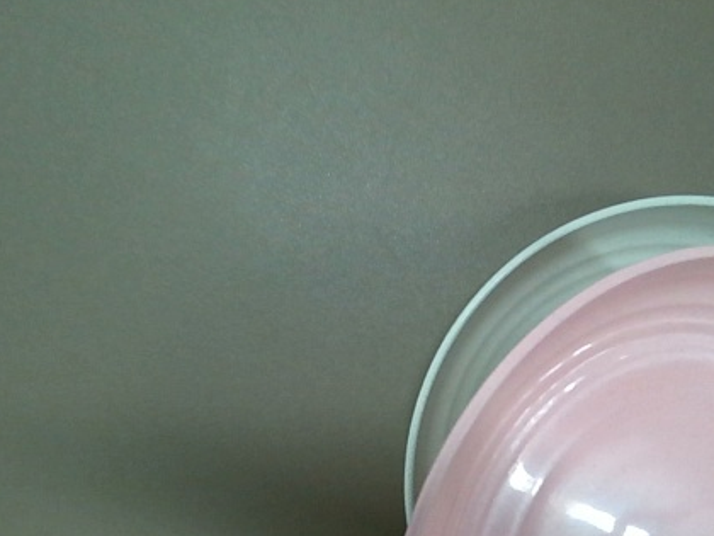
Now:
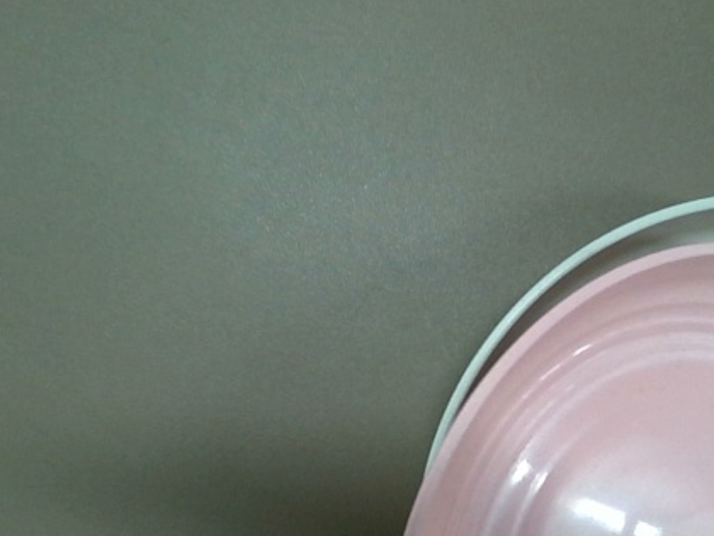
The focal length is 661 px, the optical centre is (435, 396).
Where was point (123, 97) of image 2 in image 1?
[157, 105]
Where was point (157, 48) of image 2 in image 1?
[186, 62]
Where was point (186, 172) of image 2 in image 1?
[211, 171]
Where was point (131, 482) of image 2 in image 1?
[163, 440]
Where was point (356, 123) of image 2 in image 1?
[359, 129]
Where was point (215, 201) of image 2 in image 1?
[236, 196]
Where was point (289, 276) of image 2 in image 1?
[301, 262]
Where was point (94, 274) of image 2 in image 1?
[131, 259]
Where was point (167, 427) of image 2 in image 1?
[194, 393]
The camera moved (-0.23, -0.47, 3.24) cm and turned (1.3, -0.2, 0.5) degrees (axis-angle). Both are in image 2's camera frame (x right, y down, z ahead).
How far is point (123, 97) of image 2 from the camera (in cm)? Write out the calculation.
In image 1: (157, 105)
Lens distortion: small
Without the rotation = (157, 105) rotated by (-1.3, 0.2, -0.5) degrees = (160, 126)
Shift in x = 160 - 123 = 37 px
Pixels from centre = 160 - 435 = -275 px
Depth = (focal length · move right - pixels from centre · move ahead) / shift = (661 · (-0.23) - (-275) · 3.24) / 37 = (-152.03 - (-891)) / 37 = 738.97 / 37 = 20.0 cm
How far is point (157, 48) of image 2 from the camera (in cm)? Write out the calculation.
In image 1: (186, 62)
Lens distortion: small
Without the rotation = (186, 62) rotated by (-1.3, 0.2, -0.5) degrees = (189, 83)
Shift in y = 83 - 48 = 35 px
Pixels from centre = 83 - 396 = -313 px
Depth = (focal length · move down - pixels from centre · move ahead) / shift = (661 · (-0.47) - (-313) · 3.24) / 35 = (-310.67 - (-1014.12)) / 35 = 703.45 / 35 = 20.1 cm
